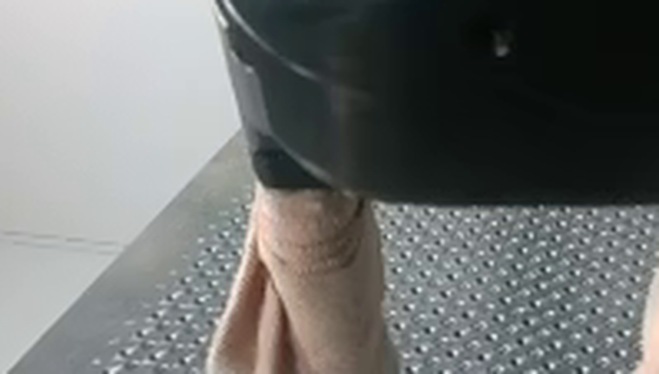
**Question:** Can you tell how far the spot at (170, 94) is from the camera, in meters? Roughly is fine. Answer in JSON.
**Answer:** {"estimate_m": 1.9}

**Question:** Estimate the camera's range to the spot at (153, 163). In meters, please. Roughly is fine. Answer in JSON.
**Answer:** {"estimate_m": 2.0}

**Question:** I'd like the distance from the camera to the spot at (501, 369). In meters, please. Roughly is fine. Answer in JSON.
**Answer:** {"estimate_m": 0.6}

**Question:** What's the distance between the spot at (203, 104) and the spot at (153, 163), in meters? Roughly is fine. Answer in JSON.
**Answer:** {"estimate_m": 0.2}

